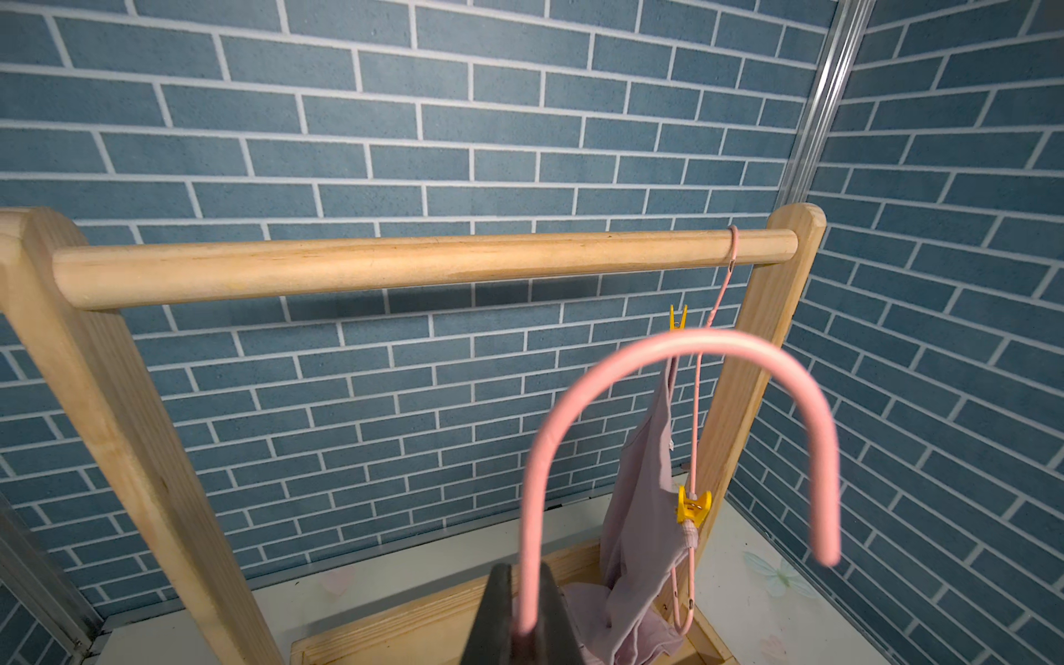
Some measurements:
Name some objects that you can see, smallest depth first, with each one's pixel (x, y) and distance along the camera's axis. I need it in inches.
1. wooden clothes rack: [470, 256]; 9.3 in
2. yellow clip: [696, 510]; 10.8 in

